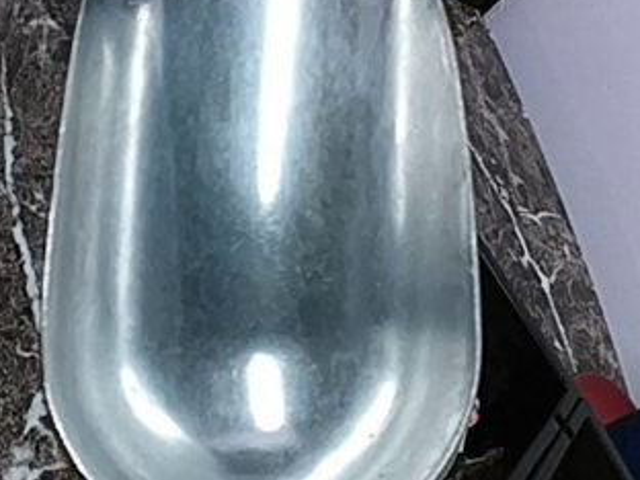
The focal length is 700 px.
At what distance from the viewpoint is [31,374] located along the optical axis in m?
0.28

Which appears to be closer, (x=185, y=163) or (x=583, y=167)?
(x=185, y=163)

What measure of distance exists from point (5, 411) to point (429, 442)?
0.23 meters

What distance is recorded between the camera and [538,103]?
0.73 metres

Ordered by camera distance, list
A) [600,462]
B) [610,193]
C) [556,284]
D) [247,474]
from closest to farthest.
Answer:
[247,474]
[600,462]
[556,284]
[610,193]

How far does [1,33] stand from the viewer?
1.171ft

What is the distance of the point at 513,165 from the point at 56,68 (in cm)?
42.1

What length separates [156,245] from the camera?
0.10 meters

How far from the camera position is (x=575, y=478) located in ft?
1.28

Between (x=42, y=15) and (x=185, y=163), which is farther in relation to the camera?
(x=42, y=15)

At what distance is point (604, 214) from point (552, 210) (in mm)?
61

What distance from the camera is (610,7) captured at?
0.67 metres

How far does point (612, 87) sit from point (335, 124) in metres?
0.64

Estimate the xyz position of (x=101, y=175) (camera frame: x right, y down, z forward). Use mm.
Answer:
(-32, -10, 101)

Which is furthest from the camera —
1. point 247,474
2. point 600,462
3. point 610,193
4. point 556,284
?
point 610,193

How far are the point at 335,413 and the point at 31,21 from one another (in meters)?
0.36

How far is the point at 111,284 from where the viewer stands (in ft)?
0.32

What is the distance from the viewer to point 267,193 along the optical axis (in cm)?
10.8

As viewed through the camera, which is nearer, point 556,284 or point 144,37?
point 144,37

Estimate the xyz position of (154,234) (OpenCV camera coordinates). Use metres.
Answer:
(-0.024, -0.001, 0.102)

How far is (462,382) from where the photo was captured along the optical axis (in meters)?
0.10

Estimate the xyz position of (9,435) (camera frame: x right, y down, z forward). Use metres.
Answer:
(-0.127, 0.082, 0.263)

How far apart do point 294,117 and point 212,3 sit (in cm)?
2.5
